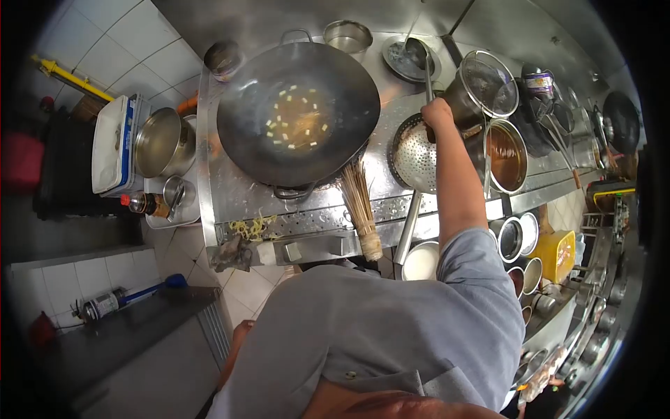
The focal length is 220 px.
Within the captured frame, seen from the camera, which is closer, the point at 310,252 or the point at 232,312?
the point at 310,252

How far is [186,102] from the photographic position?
3.201 ft

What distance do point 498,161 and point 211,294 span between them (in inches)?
68.25

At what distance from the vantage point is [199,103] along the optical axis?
0.68 m

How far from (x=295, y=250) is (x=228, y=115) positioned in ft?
1.45

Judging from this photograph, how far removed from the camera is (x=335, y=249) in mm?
634

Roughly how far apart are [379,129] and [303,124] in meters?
0.26

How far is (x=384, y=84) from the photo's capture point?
0.69 m

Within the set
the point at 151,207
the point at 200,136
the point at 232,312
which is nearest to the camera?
the point at 151,207

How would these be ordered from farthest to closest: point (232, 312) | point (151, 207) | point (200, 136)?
point (232, 312)
point (200, 136)
point (151, 207)

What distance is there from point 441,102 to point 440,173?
0.18 metres

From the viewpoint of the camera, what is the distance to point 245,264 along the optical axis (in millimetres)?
640

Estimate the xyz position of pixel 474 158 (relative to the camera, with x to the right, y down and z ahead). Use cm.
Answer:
(44.8, -12.3, 52.6)

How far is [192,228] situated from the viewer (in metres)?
1.36

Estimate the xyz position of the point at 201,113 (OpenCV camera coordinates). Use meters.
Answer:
(-0.480, -0.333, 0.682)

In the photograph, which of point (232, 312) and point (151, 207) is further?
point (232, 312)

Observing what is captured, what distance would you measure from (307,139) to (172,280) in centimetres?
161.3

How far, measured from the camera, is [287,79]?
0.60 metres

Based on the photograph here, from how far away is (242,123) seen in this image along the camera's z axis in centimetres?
55.0

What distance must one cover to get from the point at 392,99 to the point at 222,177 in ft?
2.18

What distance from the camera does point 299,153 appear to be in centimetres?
61.1

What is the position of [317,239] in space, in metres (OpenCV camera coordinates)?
(-0.024, 0.118, 0.628)
